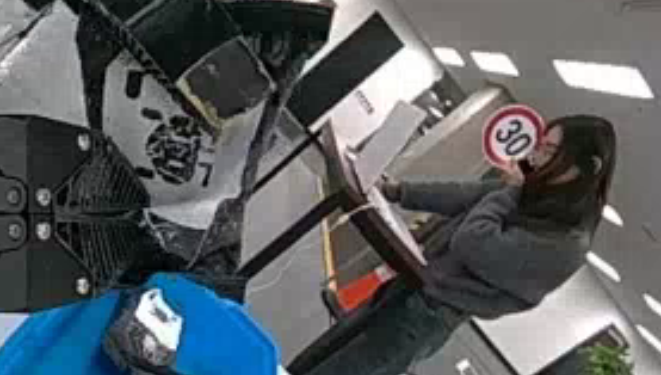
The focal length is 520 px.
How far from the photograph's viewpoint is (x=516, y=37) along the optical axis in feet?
15.735

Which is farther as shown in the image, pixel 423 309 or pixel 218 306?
pixel 423 309

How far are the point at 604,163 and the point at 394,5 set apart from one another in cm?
601.3

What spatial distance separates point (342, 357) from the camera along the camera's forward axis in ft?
4.497

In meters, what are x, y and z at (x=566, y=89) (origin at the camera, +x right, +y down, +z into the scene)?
(2.076, -0.859, 4.689)

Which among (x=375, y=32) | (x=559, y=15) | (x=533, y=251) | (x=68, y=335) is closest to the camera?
(x=68, y=335)

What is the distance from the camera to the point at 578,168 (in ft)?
4.449

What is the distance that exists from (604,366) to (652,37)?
5.723 metres

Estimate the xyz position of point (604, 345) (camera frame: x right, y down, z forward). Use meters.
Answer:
(3.930, 2.270, 7.476)

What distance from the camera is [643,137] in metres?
4.124

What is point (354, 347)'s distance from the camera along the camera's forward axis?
1.367 meters

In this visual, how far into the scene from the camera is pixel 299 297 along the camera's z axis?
12.666 ft

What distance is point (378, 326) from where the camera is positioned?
1.363 meters

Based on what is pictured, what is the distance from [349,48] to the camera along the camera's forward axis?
7.145m

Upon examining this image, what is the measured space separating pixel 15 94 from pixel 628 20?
3485 mm

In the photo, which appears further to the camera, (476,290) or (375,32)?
(375,32)

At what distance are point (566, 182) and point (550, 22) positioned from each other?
326.3 centimetres

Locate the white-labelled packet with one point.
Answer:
[175, 151]
